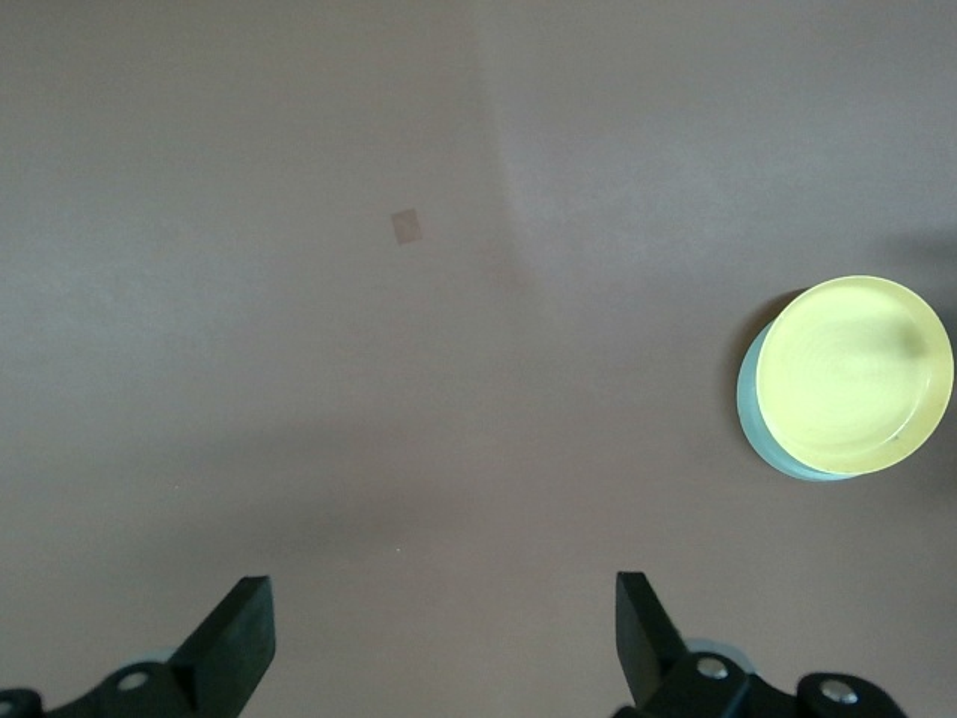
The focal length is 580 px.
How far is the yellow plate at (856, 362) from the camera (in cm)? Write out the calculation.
True span ≈ 18.6 cm
Opposite edges: (855, 277), (855, 473)
Span in pixels = 473 - 277 = 196 px
Distance = focal length * true span / span in pixels = 580 * 18.6 / 196 = 55.0 cm
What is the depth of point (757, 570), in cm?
58.6
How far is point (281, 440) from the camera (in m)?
0.571
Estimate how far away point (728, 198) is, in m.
0.550
